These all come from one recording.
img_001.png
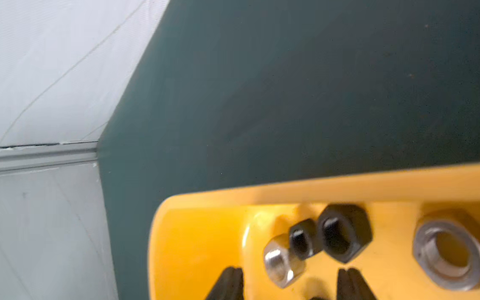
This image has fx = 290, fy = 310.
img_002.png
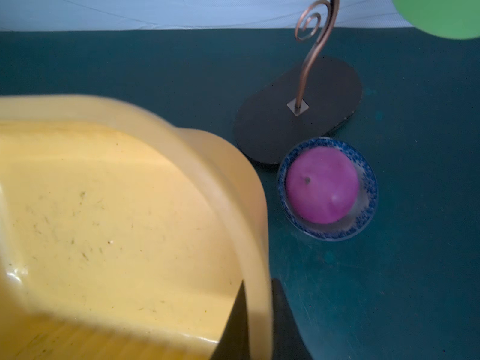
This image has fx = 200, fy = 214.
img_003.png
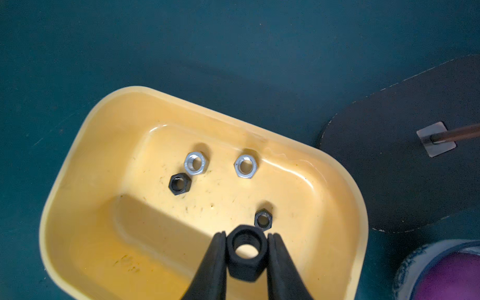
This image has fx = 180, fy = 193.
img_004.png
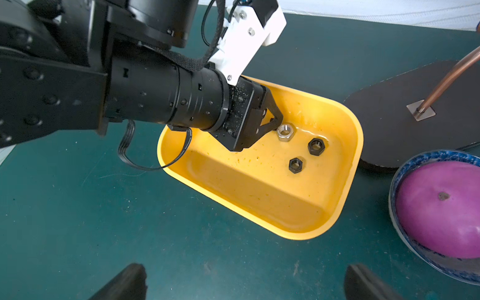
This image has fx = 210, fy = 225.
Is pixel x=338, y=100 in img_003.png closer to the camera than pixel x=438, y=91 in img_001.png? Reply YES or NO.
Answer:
NO.
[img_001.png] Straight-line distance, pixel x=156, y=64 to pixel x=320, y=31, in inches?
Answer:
Approximately 9.2 inches.
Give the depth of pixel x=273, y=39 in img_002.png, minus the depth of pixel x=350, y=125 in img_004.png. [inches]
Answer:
5.2 inches.
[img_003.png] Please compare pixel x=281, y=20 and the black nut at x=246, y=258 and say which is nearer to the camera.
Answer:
The black nut at x=246, y=258.
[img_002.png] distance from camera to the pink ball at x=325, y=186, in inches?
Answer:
Approximately 8.4 inches.
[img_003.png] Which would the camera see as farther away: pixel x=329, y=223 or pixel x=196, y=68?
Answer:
Pixel x=196, y=68.
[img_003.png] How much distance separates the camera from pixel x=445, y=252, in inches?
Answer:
Approximately 4.8 inches.
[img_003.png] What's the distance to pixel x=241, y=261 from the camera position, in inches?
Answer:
Approximately 3.1 inches.
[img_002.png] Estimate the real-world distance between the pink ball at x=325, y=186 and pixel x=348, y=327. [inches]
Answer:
Approximately 6.6 inches.
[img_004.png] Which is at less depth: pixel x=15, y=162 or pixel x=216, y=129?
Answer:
Pixel x=216, y=129.
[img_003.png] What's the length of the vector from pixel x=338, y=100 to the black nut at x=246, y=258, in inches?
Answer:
Approximately 7.7 inches.
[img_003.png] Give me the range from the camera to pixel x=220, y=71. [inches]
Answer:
Approximately 9.0 inches.
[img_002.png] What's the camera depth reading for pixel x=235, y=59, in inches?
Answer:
Approximately 15.1 inches.
